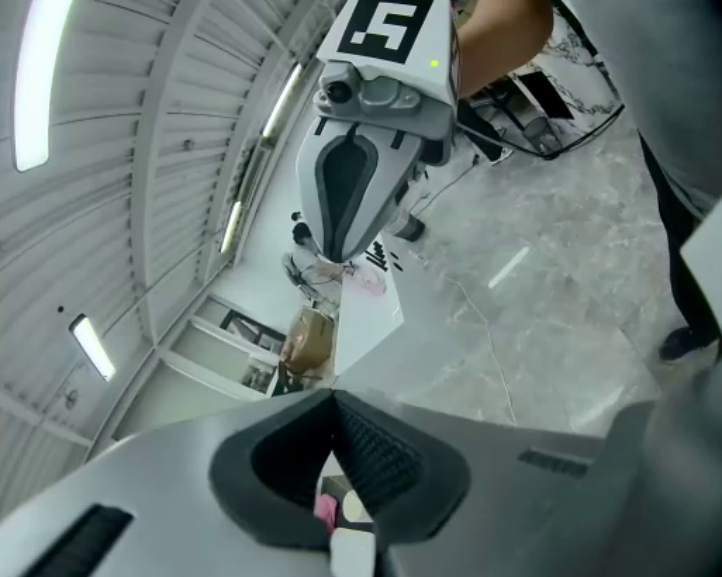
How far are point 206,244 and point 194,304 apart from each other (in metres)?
1.396

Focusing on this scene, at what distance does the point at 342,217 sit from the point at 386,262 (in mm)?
1512

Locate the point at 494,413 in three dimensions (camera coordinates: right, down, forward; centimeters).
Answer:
(71.0, 63.5, 94.0)

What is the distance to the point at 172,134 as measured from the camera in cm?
125.9

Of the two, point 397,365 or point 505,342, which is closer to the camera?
point 505,342

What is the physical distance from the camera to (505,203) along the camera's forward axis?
1.541 meters

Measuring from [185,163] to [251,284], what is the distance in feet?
11.380

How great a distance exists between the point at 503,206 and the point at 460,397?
148.9 cm

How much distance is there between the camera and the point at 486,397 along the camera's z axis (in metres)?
1.029

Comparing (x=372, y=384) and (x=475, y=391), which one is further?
(x=372, y=384)

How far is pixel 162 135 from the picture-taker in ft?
3.782

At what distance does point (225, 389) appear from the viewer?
2968 mm

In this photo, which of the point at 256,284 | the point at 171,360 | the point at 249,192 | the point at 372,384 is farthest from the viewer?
the point at 256,284

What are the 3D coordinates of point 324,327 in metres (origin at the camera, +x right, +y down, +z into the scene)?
(-0.611, 0.658, 3.517)

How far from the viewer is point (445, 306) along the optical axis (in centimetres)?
166.4

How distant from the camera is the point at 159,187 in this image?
1.487 meters

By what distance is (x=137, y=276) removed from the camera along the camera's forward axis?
5.533 ft

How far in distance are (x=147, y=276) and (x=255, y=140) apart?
2767 millimetres

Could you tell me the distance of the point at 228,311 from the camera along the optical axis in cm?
414.0

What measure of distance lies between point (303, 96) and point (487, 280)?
13.211 feet

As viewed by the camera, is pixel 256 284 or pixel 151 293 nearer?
pixel 151 293

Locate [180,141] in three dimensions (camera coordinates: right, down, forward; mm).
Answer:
(-1740, -1505, 1420)

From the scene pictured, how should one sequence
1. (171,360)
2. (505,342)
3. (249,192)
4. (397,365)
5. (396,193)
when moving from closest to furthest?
(396,193) → (505,342) → (397,365) → (171,360) → (249,192)
